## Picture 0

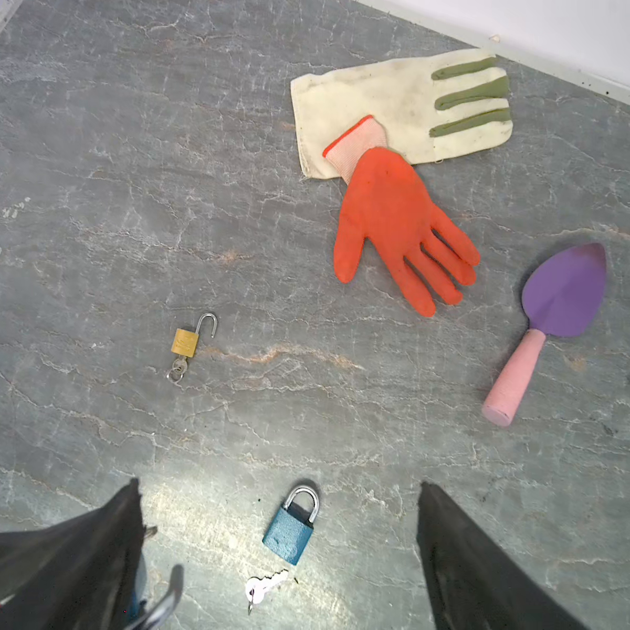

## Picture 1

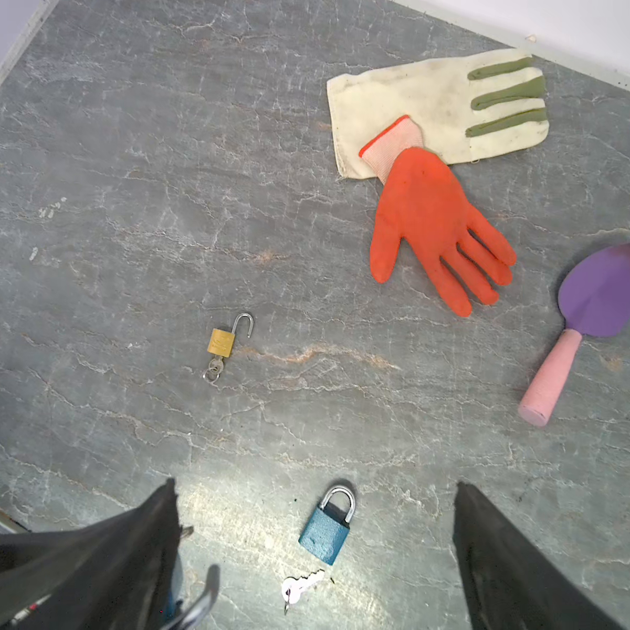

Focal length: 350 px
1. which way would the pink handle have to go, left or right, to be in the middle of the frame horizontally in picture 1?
left
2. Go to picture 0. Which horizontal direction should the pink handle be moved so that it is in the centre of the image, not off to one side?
left
